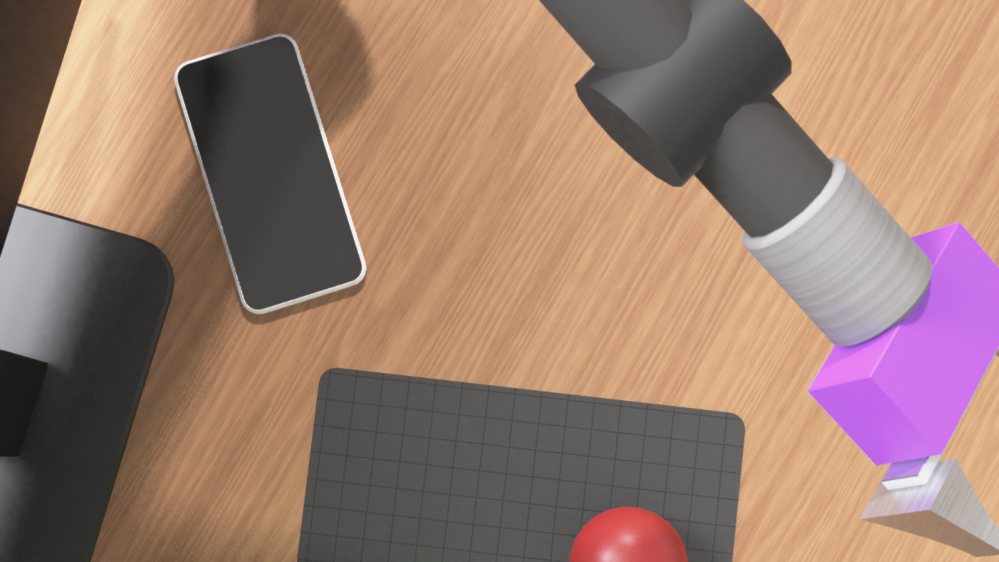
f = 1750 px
please estimate depth for the phone at pixel (270, 174)
(A) 34.3 cm
(B) 20.1 cm
(C) 58.8 cm
(D) 100.6 cm
(D) 100.6 cm

For this image, determine the depth of the spot at (31, 486).
(A) 216.3 cm
(B) 98.4 cm
(B) 98.4 cm

How far does the camera sit from the spot at (855, 262)?
(A) 18.3 cm
(B) 72.6 cm
(C) 29.0 cm
(D) 45.9 cm
(B) 72.6 cm

What's the distance from my viewpoint to the spot at (134, 257)?
(A) 281.3 cm
(B) 472.3 cm
(C) 167.6 cm
(D) 99.8 cm
(D) 99.8 cm

Give me the depth of the spot at (814, 133).
(A) 102.2 cm
(B) 64.7 cm
(A) 102.2 cm

How far is the spot at (855, 262) away from the spot at (767, 14)?
(A) 7.3 cm
(B) 15.7 cm
(C) 33.7 cm
(C) 33.7 cm

In this picture, how far from the camera is the spot at (254, 255)?
(A) 100.1 cm
(B) 187.1 cm
(C) 653.9 cm
(D) 349.8 cm
(A) 100.1 cm

